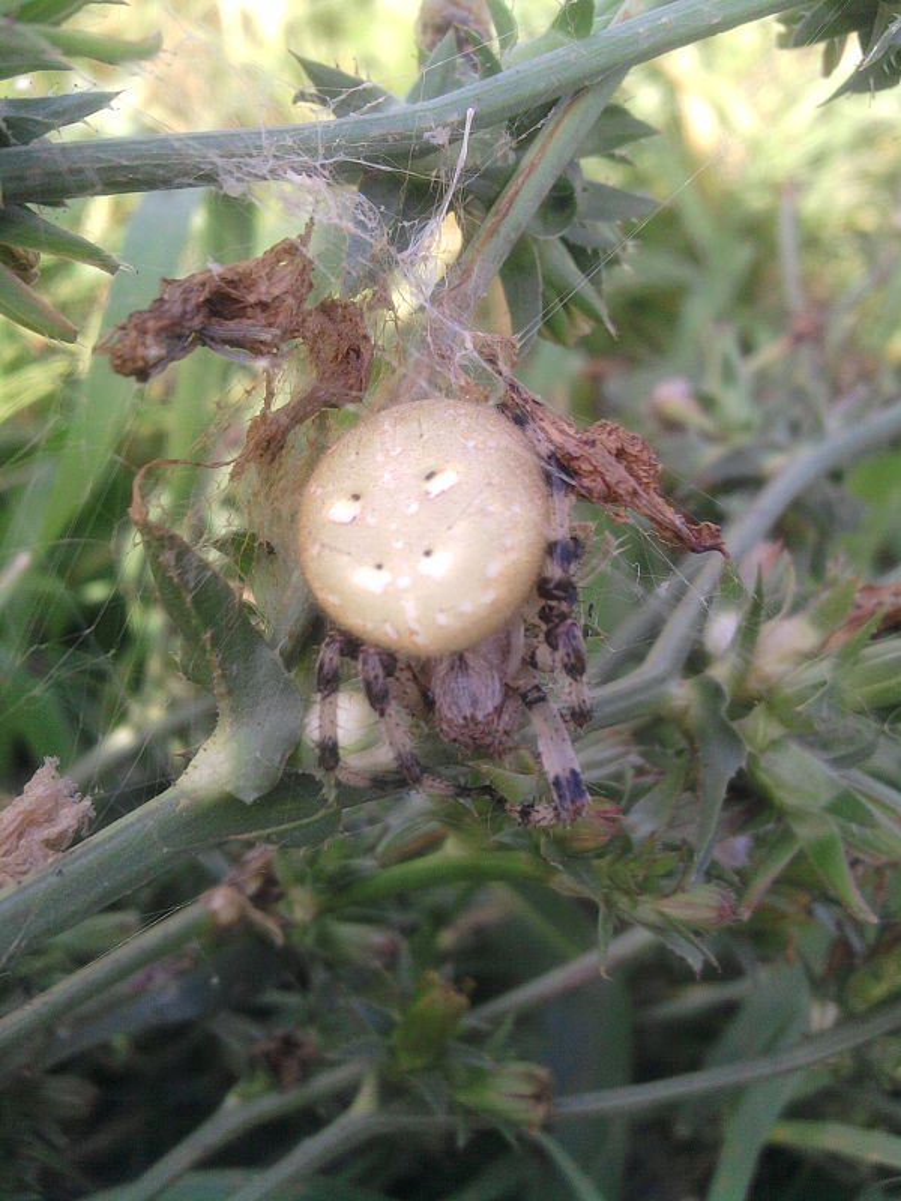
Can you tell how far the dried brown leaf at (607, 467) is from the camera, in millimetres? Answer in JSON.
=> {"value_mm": 87}
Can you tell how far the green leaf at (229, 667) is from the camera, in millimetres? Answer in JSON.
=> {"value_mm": 88}
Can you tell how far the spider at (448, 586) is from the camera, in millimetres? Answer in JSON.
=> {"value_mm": 83}
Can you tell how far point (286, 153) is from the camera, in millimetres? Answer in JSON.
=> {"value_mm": 94}
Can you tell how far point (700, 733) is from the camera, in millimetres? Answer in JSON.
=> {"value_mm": 106}
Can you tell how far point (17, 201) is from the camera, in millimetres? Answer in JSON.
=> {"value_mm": 93}
